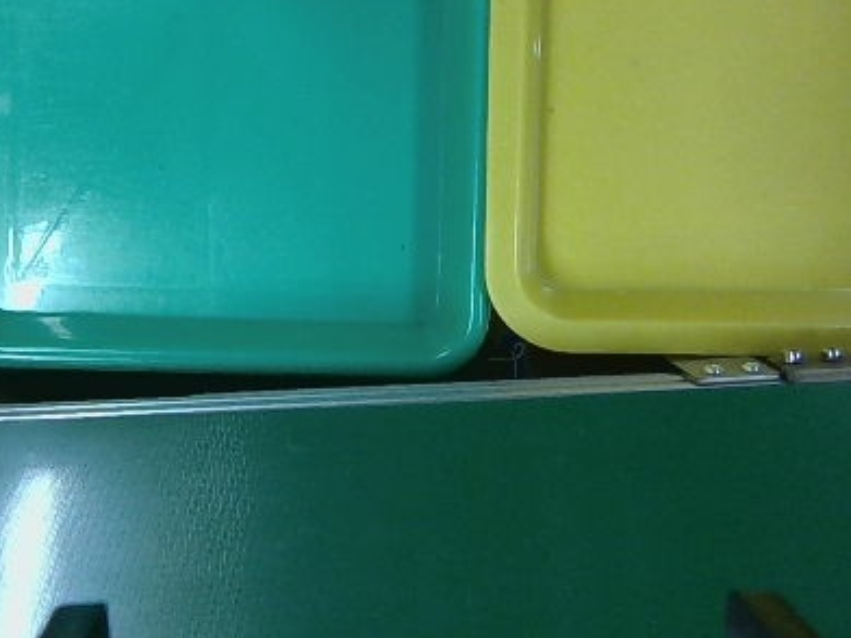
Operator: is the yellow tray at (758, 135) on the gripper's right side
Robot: Yes
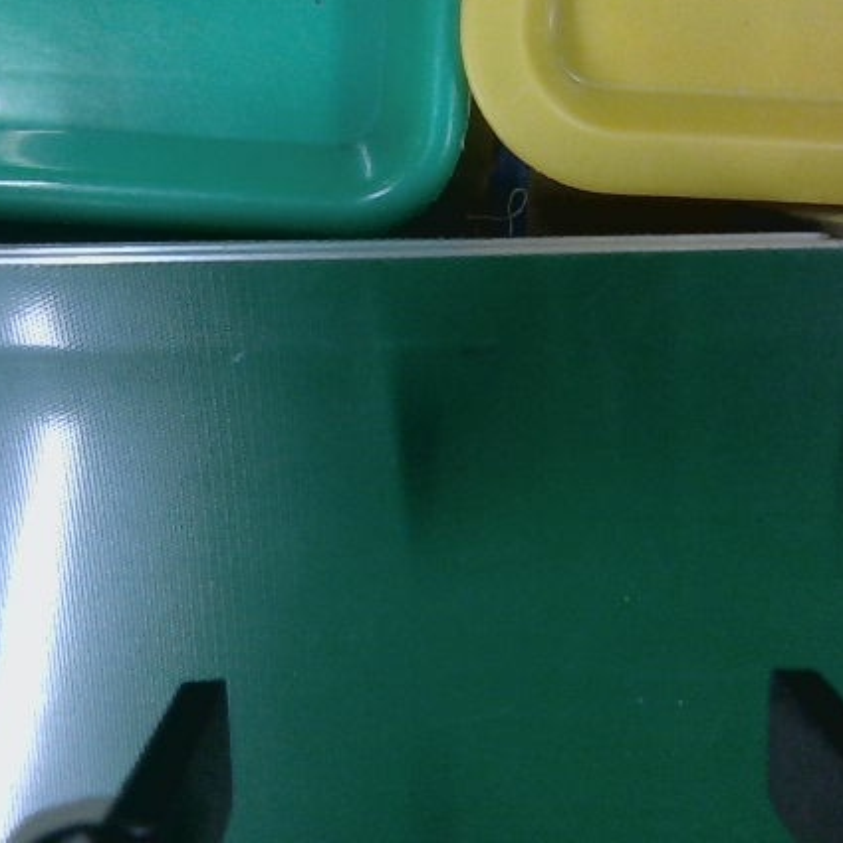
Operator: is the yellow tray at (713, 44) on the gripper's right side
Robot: Yes
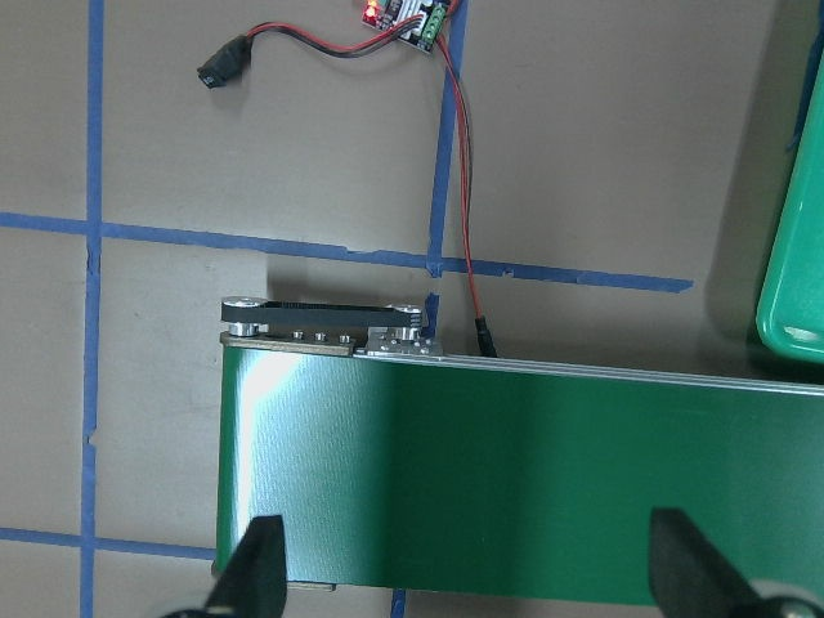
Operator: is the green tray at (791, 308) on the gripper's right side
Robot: Yes
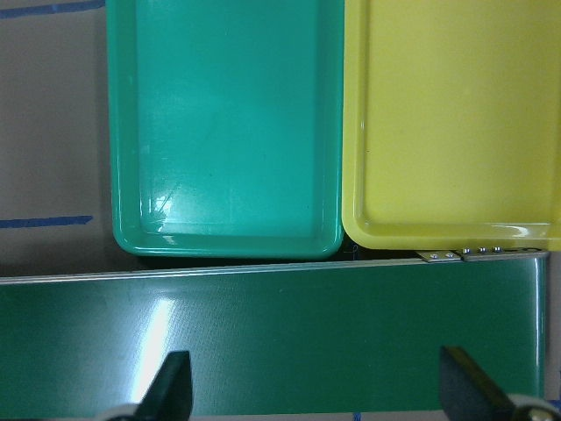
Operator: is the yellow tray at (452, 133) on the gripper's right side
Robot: Yes
